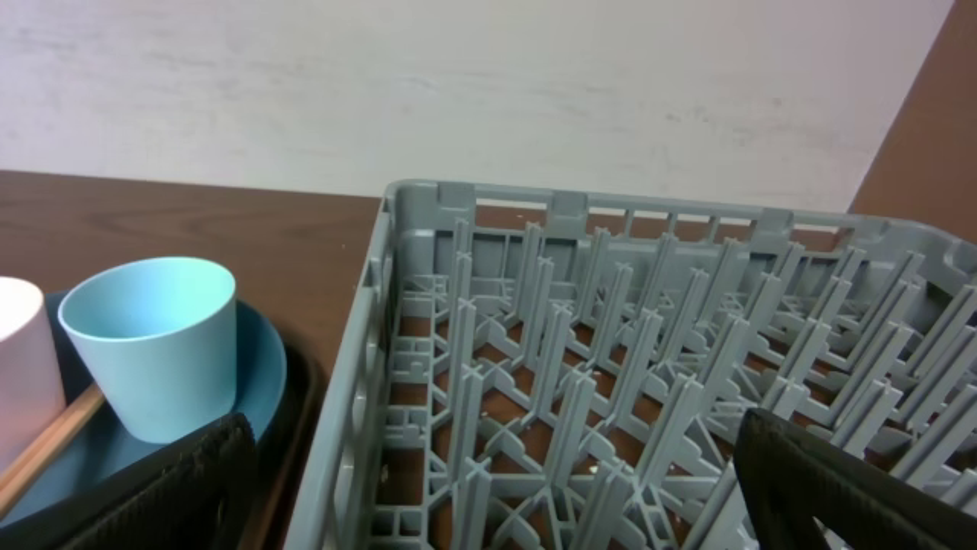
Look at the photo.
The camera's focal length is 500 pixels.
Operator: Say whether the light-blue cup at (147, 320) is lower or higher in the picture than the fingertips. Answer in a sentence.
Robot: The light-blue cup at (147, 320) is higher in the picture.
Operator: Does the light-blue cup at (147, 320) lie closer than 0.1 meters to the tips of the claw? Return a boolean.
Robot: false
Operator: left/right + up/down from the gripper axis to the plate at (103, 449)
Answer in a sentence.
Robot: The sideways and vertical offset from the gripper's axis to the plate at (103, 449) is 0.206 meters left and 0.125 meters down.
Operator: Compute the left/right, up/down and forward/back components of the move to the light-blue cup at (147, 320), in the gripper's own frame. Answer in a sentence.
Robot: It's 0.192 meters left, 0.069 meters down and 0.169 meters forward.
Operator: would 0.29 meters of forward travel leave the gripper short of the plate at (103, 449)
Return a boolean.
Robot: false
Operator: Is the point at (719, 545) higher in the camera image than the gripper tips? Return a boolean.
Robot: False.
